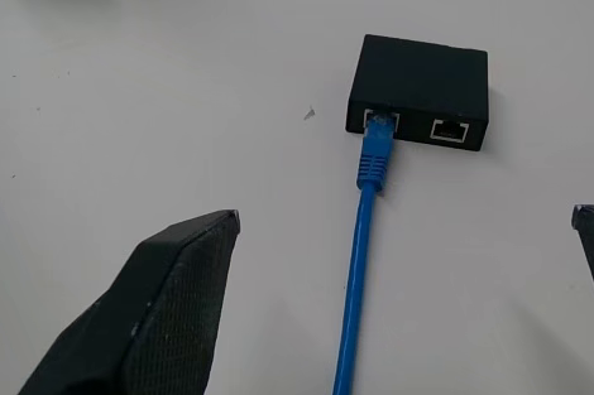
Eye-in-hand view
width check, the small black box vs 2 centimeters: is it wider
a) Yes
b) No
a)
What is the distance between the camera and the small black box?
a) 4.1 centimeters
b) 6.9 centimeters
c) 19.0 centimeters
d) 11.4 centimeters
c)
